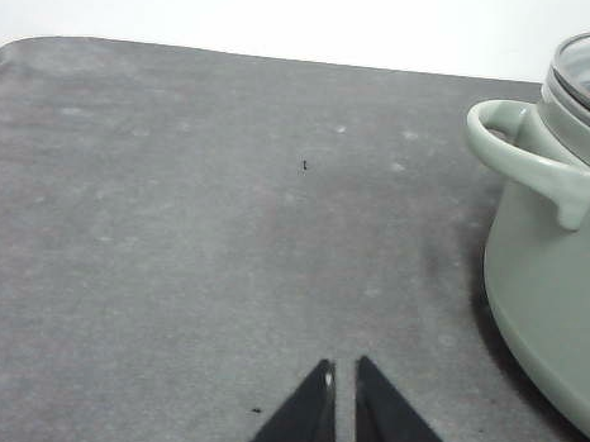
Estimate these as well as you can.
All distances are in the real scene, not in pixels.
Query: What is the direct line distance between point (307, 303) and point (380, 286)? Roughly is fine. Say it as you would aloud.
Result: Five centimetres
Query: what depth is point (404, 293) at
Roughly is fine. Say it as you would aloud.
Result: Thirty-four centimetres
Query: Can you tell how much farther the camera is from point (114, 258) than from point (550, 284)? Roughly is fine. Say it as you would aloud.
Result: Thirteen centimetres
Query: How far back from the lens is point (196, 313)? Roughly is fine. Say it as you would aloud.
Result: Thirty-two centimetres
Query: how far is it point (466, 248) to point (114, 258)
Roughly is fine. Say it as you would aloud.
Result: Twenty-two centimetres
Query: What's the depth of point (380, 286) in this frame? Roughly is fine. Say it as you would aloud.
Result: Thirty-four centimetres
Query: Depth-wise, which is further back, point (466, 248) or point (307, 303)?
Result: Point (466, 248)
Query: How far are point (196, 313) and point (404, 293) from each other? Roughly is fine. Say it as you would aloud.
Result: Twelve centimetres
